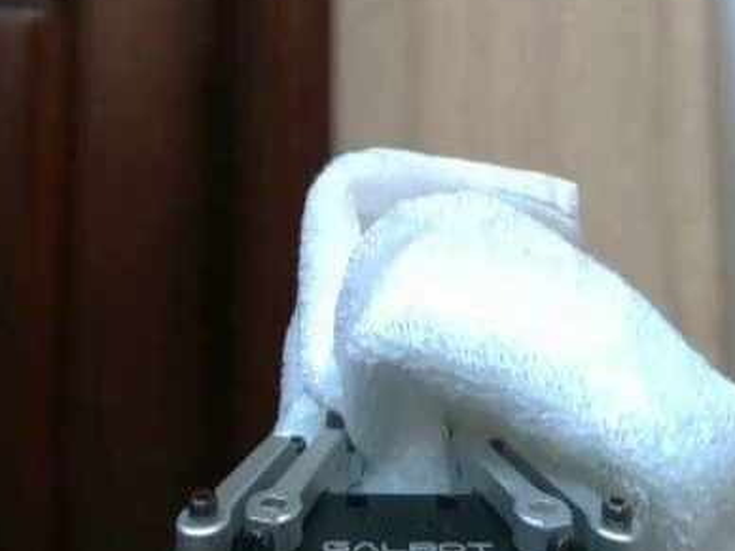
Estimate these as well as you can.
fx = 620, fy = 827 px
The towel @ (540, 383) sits 5.7 inches from the camera.
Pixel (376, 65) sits 21.5 inches from the camera.
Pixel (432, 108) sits 22.6 inches from the camera.
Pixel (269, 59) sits 19.2 inches from the camera.
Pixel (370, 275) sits 6.6 inches from the camera.
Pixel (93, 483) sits 21.0 inches from the camera.
